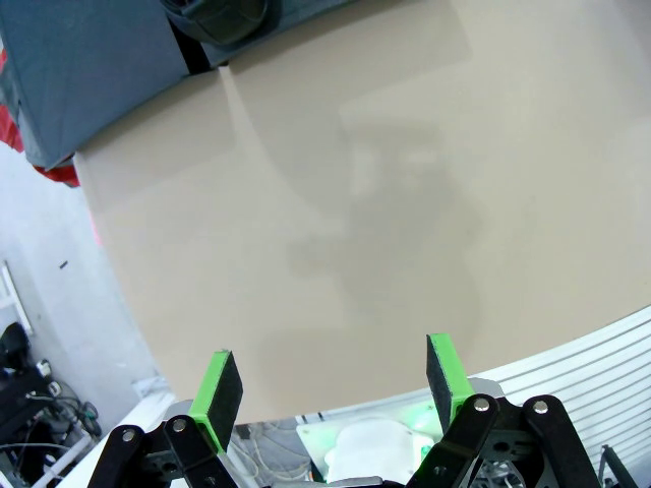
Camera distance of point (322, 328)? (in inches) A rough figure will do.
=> 15 inches
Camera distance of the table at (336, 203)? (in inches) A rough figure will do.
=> 14 inches
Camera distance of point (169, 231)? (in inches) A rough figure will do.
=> 15 inches
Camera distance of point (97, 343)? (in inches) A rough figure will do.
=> 66 inches
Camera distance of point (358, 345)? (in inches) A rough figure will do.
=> 15 inches
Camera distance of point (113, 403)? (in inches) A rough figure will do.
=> 70 inches
